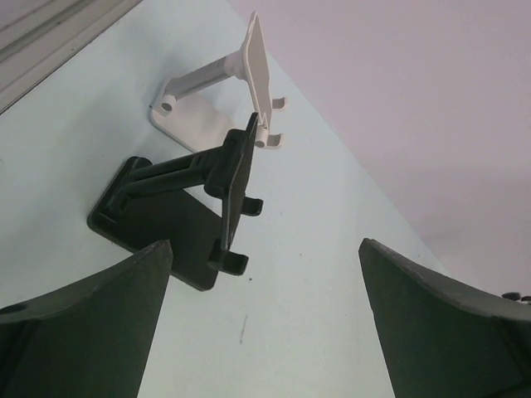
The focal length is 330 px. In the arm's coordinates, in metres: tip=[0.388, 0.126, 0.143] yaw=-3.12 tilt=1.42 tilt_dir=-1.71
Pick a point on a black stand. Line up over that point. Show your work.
Black stand: at (144, 207)
Spot straight below the gripper: (133, 287)
Offset right in the image: about -0.007 m, ignoring height (the point only appears right of the landing spot because of the viewpoint)
Offset up in the image: about 0.058 m
Image right, in the arm's axes = (cos(yaw), sin(yaw)) = (cos(-3.12), sin(-3.12)) = (-1.000, -0.022)
Image up, in the arm's axes = (-sin(yaw), cos(yaw)) = (0.022, -1.000)
Move = offset right * image right + offset up * image up = -0.007 * (-1.000, -0.022) + 0.058 * (0.022, -1.000) = (0.008, -0.058) m
Goal = tip + move = (0.388, 0.126) + (0.008, -0.058) = (0.396, 0.068) m
Distance to move = sqrt(0.008^2 + (-0.058)^2) = 0.059 m
Lined up to begin with (within 0.02 m)? 0.059 >= 0.02, so no
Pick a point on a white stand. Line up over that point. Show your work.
White stand: at (202, 130)
Spot straight below the gripper: (133, 287)
Offset right in the image: about 0.036 m
Offset up in the image: about 0.159 m
Image right, in the arm's axes = (cos(yaw), sin(yaw)) = (cos(-3.12), sin(-3.12)) = (-1.000, -0.022)
Image up, in the arm's axes = (-sin(yaw), cos(yaw)) = (0.022, -1.000)
Move = offset right * image right + offset up * image up = 0.036 * (-1.000, -0.022) + 0.159 * (0.022, -1.000) = (-0.033, -0.160) m
Goal = tip + move = (0.388, 0.126) + (-0.033, -0.160) = (0.355, -0.034) m
Distance to move = sqrt((-0.033)^2 + (-0.160)^2) = 0.163 m
Lined up to begin with (within 0.02 m)? 0.163 >= 0.02, so no
